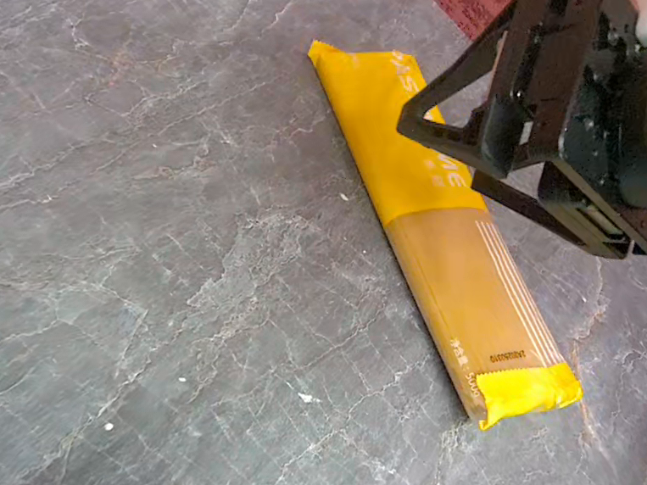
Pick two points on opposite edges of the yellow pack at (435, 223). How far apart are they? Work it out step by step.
True size ≈ 26.0 cm
Endpoints: (349, 53), (530, 411)
Size in pixels = sqrt((530 - 349)^2 + (411 - 53)^2) = 401 px
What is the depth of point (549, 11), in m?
0.215
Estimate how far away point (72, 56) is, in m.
0.336
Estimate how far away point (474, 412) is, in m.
0.304
